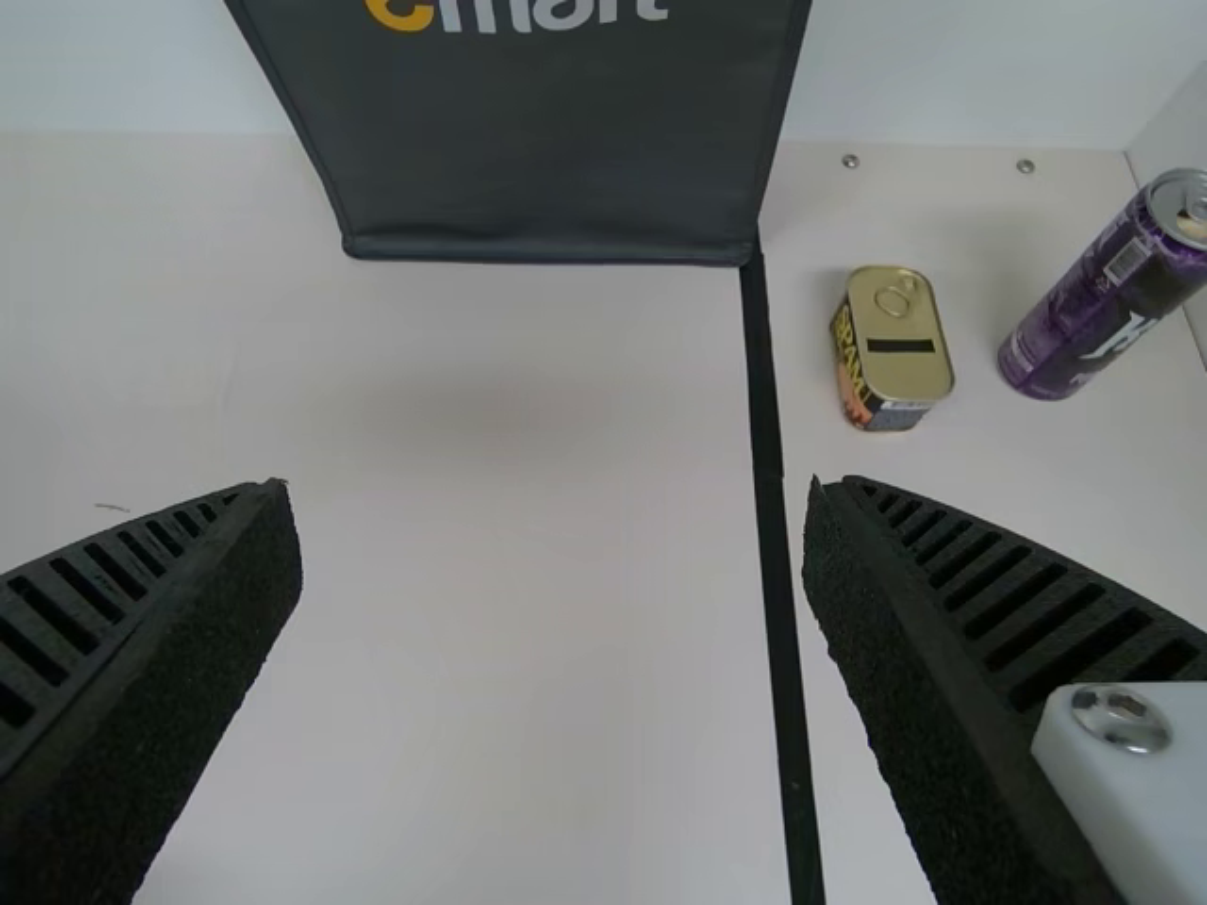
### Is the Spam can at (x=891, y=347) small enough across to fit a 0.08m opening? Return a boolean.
True

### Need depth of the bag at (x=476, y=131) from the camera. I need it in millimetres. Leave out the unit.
448

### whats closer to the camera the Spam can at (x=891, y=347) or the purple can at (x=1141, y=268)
purple can

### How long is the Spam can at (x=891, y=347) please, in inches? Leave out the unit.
4.3

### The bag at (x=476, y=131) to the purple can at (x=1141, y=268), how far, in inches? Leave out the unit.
14.8

